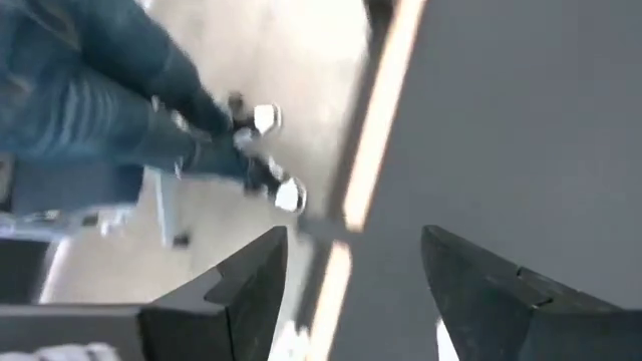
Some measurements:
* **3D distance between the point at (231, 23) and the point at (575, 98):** 1.10 m
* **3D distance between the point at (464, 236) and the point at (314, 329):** 0.14 m
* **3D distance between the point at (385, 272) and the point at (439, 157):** 0.10 m
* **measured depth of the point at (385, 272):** 0.25 m
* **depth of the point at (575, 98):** 0.22 m
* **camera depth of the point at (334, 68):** 0.90 m
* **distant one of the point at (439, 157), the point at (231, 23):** the point at (231, 23)
